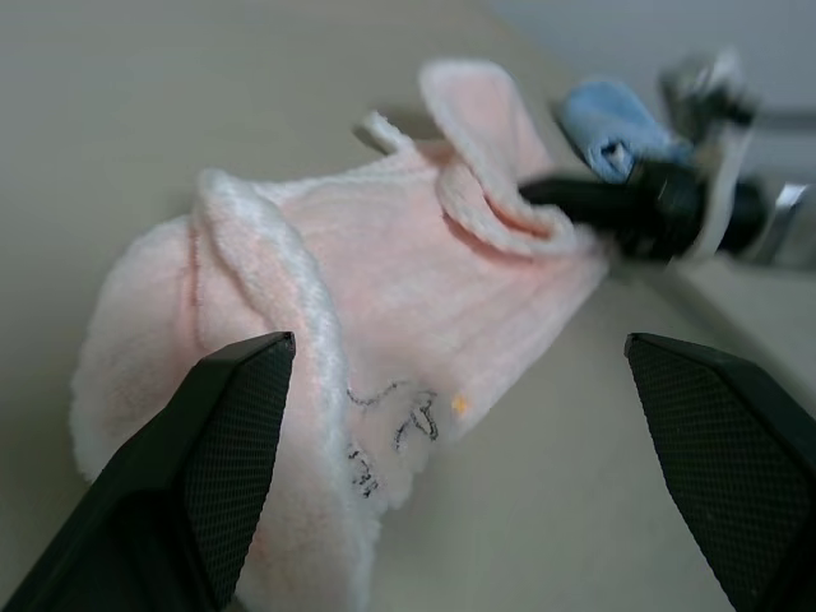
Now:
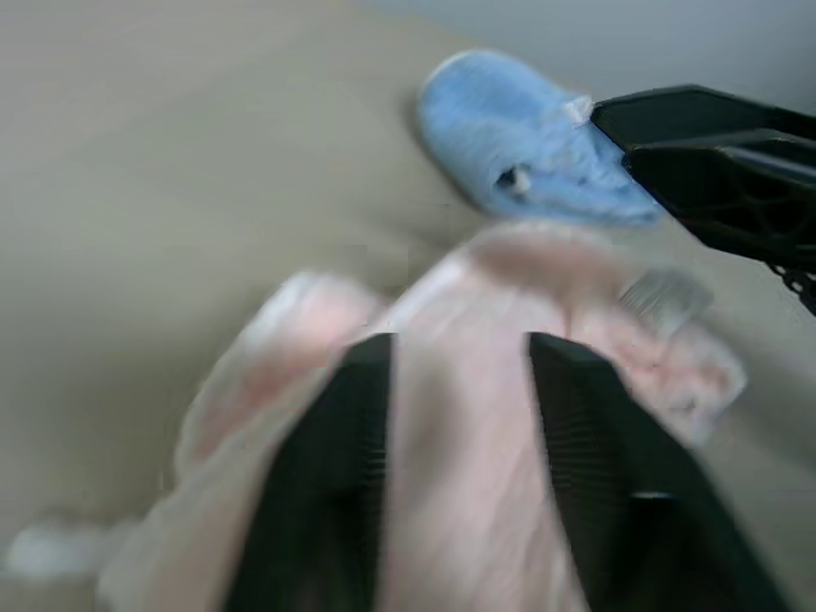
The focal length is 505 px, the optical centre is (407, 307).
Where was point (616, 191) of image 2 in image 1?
hidden
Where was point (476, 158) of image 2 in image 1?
[594, 133]
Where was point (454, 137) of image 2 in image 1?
[584, 119]
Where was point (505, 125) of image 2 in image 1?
[620, 123]
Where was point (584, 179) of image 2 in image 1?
hidden
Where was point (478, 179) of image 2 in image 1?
[592, 143]
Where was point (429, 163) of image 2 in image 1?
[562, 127]
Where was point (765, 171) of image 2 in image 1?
moved
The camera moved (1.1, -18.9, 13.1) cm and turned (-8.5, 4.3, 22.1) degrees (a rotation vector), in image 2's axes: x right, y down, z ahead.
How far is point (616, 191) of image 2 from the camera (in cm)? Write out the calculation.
Same point in image 1: hidden, so can't triangulate
Depth ≈ 33.5 cm
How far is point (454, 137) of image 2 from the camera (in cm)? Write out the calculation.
Same point in image 1: (584, 119)
Lens distortion: small
Corrected for the turn = (584, 119) rotated by (8.5, -4.3, -22.1) degrees = (453, -16)
Disparity in y = -16 - 137 = -153 px
Pixels from centre = -16 - 307 = -323 px
Depth = (focal length × move down - pixels from centre × move ahead) / disparity = (505 × (-18.9) - (-323) × 13.1) / (-153) = (-9544.5 - (-4231.3)) / (-153) = -5313.2 / (-153) = 34.7 cm
